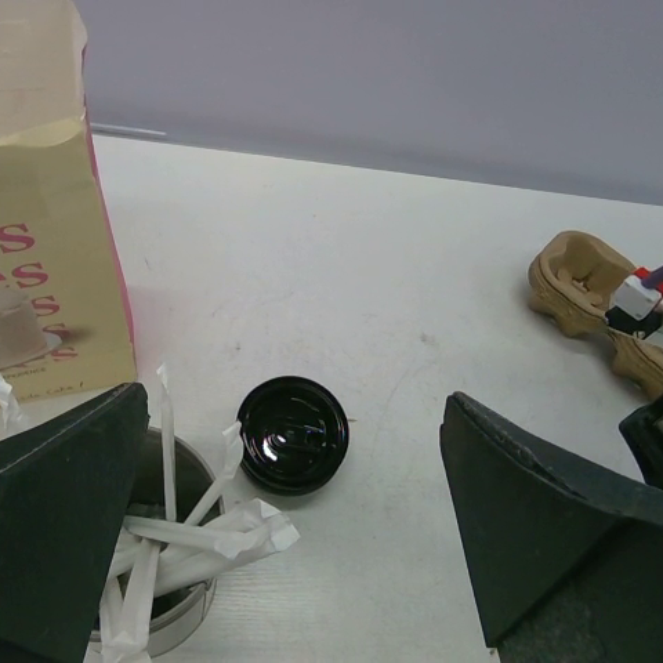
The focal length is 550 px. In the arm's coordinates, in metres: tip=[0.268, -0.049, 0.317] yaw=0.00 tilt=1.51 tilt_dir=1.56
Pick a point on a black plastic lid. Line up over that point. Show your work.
Black plastic lid: at (293, 421)
Where the gripper would land: (257, 512)
Offset right in the picture ≈ 0.035 m
Offset up in the picture ≈ 0.123 m
Picture right, in the arm's axes = (cos(yaw), sin(yaw)) = (cos(0.00), sin(0.00)) = (1.000, 0.000)
Picture up, in the arm's axes = (-sin(yaw), cos(yaw)) = (0.000, 1.000)
Move = offset right · picture right + offset up · picture up = 0.035 · (1.000, 0.000) + 0.123 · (0.000, 1.000) = (0.035, 0.123) m
Goal = tip + move = (0.268, -0.049) + (0.035, 0.123) = (0.303, 0.074) m
Length of the move = √(0.035² + 0.123²) = 0.128 m
Lined up to begin with (within 0.02 m)? 0.128 ≥ 0.02, so no
